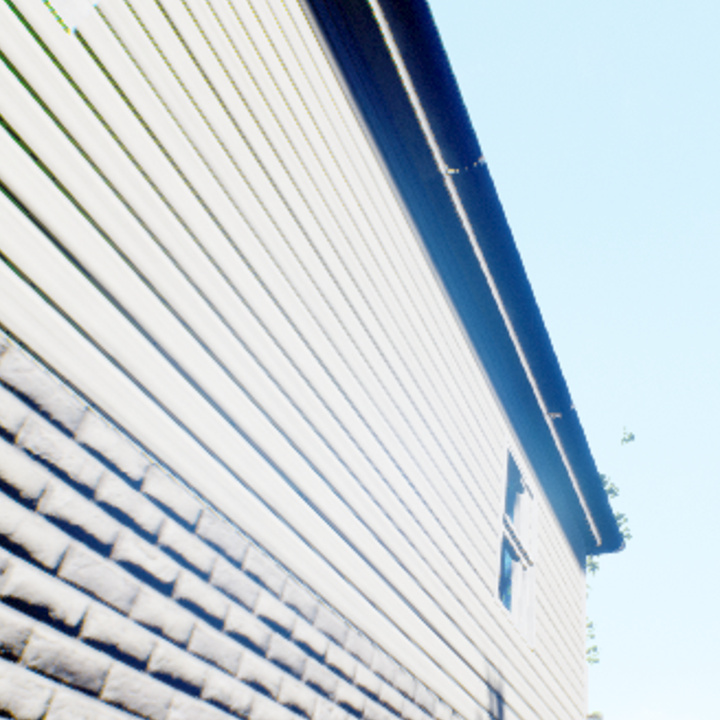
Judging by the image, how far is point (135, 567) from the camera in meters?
2.15

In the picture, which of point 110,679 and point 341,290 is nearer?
point 110,679

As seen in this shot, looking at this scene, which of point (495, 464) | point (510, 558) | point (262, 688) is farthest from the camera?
point (510, 558)

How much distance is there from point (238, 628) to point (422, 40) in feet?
11.8

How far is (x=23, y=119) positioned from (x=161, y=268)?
21.2 inches

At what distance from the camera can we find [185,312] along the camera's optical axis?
8.66 ft

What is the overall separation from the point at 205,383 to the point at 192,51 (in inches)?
51.1

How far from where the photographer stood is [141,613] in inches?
83.4

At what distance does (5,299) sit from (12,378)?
205 mm

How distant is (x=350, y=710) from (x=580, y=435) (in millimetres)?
4615

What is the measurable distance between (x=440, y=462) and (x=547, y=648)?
8.74 ft

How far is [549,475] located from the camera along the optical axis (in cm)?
717

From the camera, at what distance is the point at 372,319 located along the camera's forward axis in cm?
399

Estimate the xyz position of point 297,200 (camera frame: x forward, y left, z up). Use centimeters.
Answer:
(353, 25, 70)

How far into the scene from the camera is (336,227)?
151 inches

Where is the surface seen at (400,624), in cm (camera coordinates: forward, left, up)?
(349, -21, -137)

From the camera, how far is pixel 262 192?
3275mm

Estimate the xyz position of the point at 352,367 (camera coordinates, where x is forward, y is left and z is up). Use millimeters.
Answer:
(3650, 18, -56)

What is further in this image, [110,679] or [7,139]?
[7,139]

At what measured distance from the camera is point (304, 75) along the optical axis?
3.88 m

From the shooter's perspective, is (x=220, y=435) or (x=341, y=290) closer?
(x=220, y=435)

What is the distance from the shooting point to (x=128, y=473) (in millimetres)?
2225

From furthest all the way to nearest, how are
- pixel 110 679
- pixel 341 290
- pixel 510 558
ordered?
pixel 510 558
pixel 341 290
pixel 110 679
